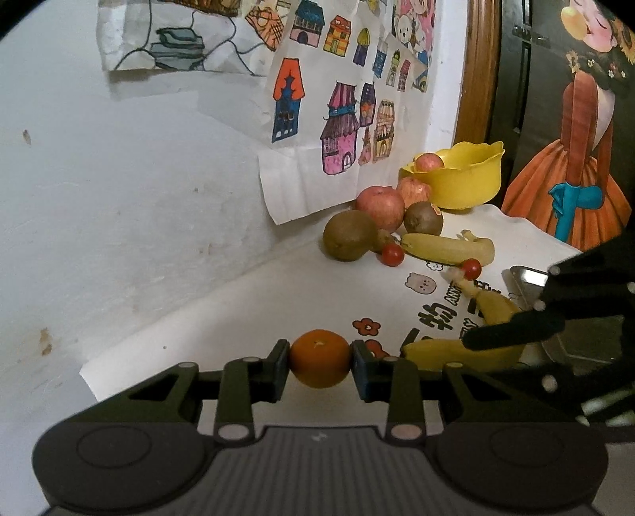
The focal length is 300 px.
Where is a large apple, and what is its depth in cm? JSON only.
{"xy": [382, 203], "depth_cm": 36.4}
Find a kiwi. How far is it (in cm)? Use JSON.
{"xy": [349, 237], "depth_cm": 29.4}
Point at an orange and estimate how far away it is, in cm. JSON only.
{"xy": [320, 355], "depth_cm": 13.5}
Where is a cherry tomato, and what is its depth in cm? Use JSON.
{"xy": [393, 255], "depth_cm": 30.7}
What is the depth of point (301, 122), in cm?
25.6
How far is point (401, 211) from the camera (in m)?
0.368
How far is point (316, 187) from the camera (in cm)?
30.3
